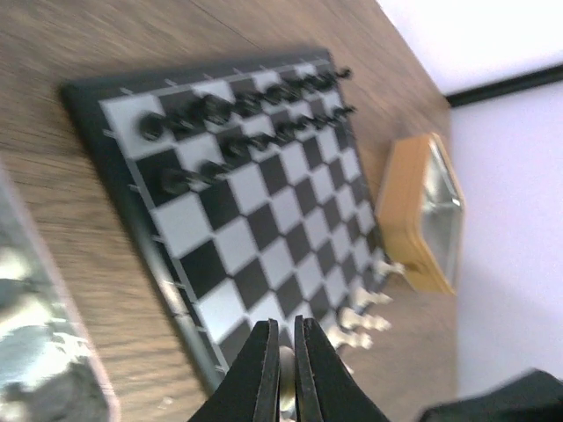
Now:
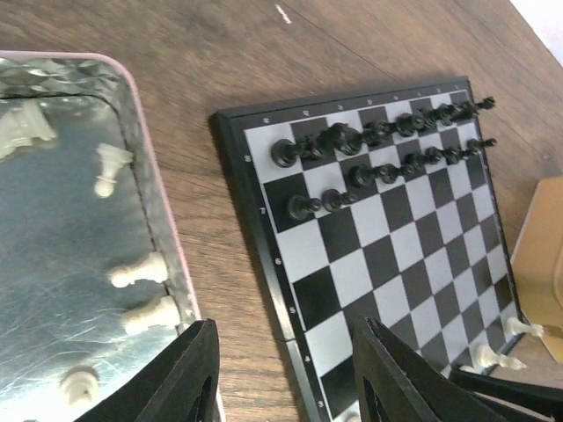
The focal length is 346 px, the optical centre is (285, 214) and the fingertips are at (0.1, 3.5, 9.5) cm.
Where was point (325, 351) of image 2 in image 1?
[218, 318]
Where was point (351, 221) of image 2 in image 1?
[229, 191]
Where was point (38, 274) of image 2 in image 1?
out of view
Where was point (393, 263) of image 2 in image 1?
[275, 227]
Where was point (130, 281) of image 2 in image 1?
out of view
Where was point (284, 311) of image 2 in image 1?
[172, 287]
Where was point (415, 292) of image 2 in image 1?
[297, 250]
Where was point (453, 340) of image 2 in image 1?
[333, 288]
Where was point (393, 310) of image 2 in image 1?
[278, 270]
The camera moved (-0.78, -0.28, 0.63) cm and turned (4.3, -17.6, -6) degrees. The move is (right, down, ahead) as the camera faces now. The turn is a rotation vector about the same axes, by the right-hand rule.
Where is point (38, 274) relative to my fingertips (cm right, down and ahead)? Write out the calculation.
Same point in image 1: out of view, so can't triangulate
Depth ~ 15.5 cm
Right of the camera ~ -11.2 cm
Down from the camera ~ 2.8 cm
From the fingertips = (right, down, depth) - fingertips = (-11.2, 2.8, 15.5) - (0.1, 3.5, 9.5) = (-11.3, -0.7, 6.0) cm
Between the fingers? no
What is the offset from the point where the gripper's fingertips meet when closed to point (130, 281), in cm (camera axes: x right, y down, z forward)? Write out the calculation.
Same point in image 1: out of view, so can't triangulate
Depth ~ 16.6 cm
Right of the camera = (x - centre x) * depth / focal length = (130 - 285) * 16.6 / 346 = -7.4 cm
Down from the camera = (y - centre y) * depth / focal length = (281 - 214) * 16.6 / 346 = 3.2 cm
From the fingertips = (right, down, depth) - fingertips = (-7.4, 3.2, 16.6) - (0.1, 3.5, 9.5) = (-7.5, -0.3, 7.1) cm
Between the fingers? no
